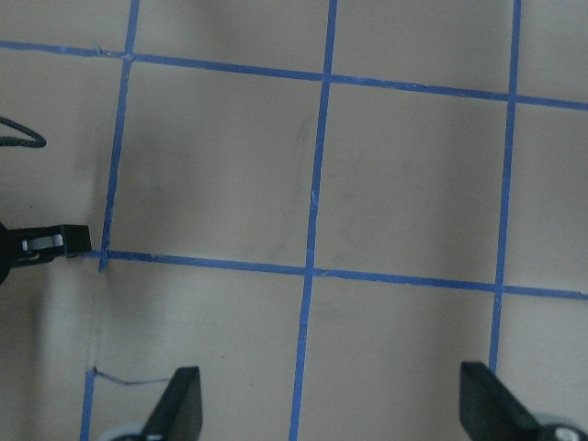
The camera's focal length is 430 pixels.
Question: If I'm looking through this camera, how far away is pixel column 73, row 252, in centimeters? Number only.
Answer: 39.2

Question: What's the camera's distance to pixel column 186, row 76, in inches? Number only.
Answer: 20.6

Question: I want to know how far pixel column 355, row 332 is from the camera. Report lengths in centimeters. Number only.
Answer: 52.4

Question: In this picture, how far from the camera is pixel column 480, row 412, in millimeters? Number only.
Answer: 129

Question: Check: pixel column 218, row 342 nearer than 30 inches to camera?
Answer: Yes

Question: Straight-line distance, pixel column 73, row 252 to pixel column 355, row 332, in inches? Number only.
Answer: 12.8

